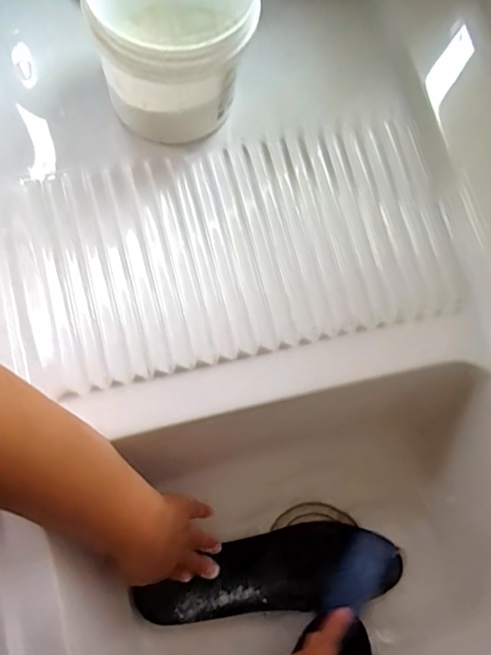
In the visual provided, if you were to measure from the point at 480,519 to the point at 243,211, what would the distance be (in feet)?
1.188

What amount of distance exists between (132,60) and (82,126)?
5.10 inches

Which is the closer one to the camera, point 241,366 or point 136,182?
point 241,366

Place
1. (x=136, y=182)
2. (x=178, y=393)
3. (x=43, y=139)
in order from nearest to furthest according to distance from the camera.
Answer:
(x=178, y=393)
(x=136, y=182)
(x=43, y=139)

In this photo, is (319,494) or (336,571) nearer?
(336,571)

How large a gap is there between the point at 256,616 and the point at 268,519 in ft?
0.332

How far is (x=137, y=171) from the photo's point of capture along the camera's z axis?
0.476 meters

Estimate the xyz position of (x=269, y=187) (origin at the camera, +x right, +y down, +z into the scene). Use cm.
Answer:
(1.9, -11.5, 50.1)

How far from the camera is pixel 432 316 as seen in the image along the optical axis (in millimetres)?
469

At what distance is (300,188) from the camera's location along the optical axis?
50.5 centimetres

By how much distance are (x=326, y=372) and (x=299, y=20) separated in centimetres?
36.3

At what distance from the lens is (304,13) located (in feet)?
1.946

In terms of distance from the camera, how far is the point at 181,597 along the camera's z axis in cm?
49.9

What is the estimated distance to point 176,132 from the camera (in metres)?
0.491

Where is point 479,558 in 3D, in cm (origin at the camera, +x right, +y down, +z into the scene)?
(22.9, 22.8, 50.9)

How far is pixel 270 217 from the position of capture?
49.5 cm

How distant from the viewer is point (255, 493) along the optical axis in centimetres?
55.8

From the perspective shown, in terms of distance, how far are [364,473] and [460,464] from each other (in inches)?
3.92

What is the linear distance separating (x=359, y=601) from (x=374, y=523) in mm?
84

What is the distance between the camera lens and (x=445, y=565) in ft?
1.735

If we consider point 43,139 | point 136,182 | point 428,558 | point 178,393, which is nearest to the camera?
point 178,393

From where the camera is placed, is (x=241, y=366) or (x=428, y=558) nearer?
(x=241, y=366)

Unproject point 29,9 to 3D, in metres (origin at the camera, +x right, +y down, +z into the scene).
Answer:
(-0.203, -0.287, 0.548)
